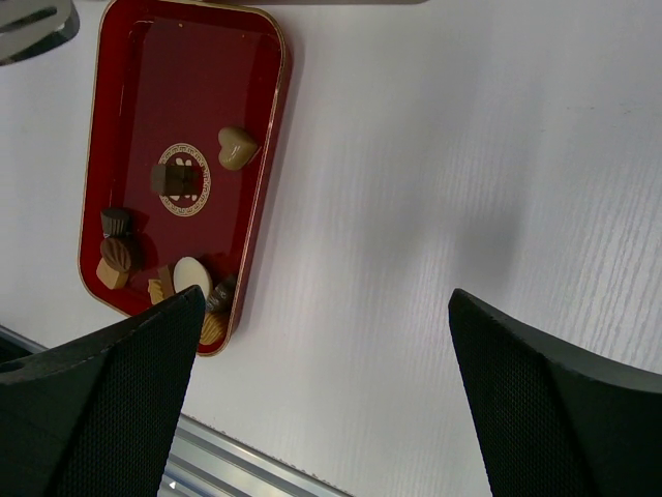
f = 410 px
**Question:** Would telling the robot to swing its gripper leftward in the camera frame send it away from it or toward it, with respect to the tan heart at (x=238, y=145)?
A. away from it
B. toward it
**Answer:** B.

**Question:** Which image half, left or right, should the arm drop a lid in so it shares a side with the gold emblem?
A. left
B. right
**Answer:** A.

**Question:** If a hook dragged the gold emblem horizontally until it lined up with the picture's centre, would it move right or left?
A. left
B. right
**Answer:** B.

